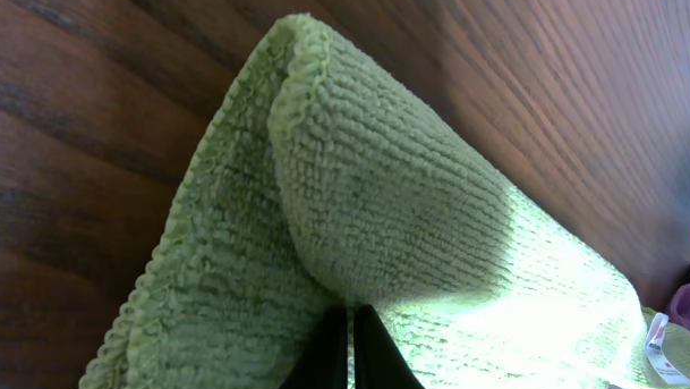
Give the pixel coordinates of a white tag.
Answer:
(657, 349)

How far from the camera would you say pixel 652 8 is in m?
0.18

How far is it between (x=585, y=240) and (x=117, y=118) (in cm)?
22.2

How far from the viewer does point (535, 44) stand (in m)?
0.13

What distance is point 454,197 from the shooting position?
0.10 m

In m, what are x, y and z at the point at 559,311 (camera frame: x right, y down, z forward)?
(0.087, 0.047, 0.148)

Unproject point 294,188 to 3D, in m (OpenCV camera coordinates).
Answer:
(-0.010, -0.001, 0.072)

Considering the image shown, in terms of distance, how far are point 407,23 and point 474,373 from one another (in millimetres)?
115

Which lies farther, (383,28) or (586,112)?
(586,112)

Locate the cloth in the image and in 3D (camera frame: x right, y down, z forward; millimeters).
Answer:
(374,203), at (6, 2, 82)

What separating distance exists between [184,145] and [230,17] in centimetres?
2.5

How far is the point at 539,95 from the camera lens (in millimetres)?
138

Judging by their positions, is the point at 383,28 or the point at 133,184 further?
the point at 383,28

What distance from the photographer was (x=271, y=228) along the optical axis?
7.3 cm

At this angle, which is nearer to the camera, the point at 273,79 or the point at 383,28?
the point at 273,79

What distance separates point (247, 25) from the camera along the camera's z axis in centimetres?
6.9

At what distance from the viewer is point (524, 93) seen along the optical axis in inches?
5.14

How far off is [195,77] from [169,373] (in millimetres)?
53

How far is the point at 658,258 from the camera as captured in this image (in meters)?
0.31
